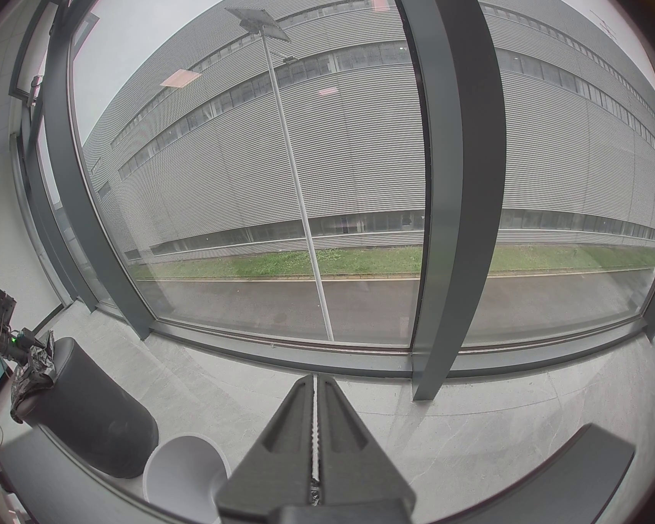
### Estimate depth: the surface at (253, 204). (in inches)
Its depth is about 18.9 inches.

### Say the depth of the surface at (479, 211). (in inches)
About 9.3 inches.

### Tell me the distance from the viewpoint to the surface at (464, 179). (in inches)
8.8 inches, roughly.

